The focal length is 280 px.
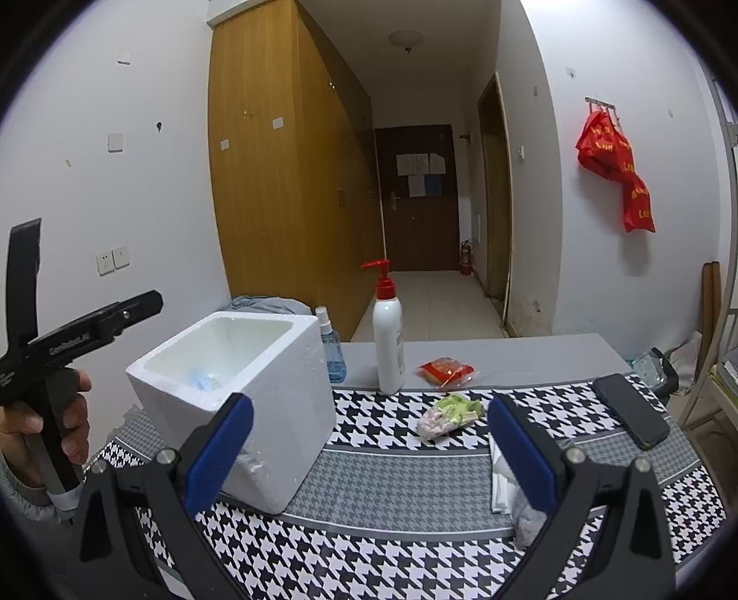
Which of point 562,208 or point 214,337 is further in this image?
point 562,208

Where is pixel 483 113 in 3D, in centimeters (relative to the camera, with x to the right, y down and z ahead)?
(108.4, -192.1, 204.4)

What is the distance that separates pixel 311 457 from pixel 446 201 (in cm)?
377.0

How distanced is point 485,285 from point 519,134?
1730 mm

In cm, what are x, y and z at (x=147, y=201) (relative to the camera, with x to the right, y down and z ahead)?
(-103.8, -52.5, 93.5)

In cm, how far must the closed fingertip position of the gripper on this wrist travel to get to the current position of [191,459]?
8.5

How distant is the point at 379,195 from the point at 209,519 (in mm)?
3875

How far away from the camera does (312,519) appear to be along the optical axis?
0.23 meters

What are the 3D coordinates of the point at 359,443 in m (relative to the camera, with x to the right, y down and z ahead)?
(-0.013, 0.166, 0.338)

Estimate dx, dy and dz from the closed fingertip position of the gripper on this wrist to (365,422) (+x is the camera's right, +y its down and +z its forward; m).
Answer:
(-0.007, 0.114, 0.244)

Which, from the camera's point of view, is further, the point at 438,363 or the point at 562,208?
the point at 562,208

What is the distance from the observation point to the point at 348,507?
0.812 feet

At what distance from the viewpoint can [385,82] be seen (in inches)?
103.49

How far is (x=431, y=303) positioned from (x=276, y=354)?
2.68m

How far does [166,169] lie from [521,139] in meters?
2.02

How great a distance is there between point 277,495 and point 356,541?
9.1 cm

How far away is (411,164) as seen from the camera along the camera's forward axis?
3.38 meters

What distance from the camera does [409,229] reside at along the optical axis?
3.75 metres

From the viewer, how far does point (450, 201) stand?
3.49 m

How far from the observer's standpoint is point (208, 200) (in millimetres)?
1366

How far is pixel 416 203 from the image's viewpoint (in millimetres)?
3588

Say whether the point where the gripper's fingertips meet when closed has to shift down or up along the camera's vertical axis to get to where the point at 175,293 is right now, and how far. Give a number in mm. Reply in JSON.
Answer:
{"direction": "up", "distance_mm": 141}

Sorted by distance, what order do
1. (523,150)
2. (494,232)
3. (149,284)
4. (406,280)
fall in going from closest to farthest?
(149,284), (523,150), (494,232), (406,280)

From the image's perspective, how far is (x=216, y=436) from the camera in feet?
0.26

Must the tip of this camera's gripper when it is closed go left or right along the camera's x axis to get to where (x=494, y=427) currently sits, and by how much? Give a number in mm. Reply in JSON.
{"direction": "right", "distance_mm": 49}

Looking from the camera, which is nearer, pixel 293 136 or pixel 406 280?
pixel 293 136

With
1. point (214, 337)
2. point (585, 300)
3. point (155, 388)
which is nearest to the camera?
point (155, 388)
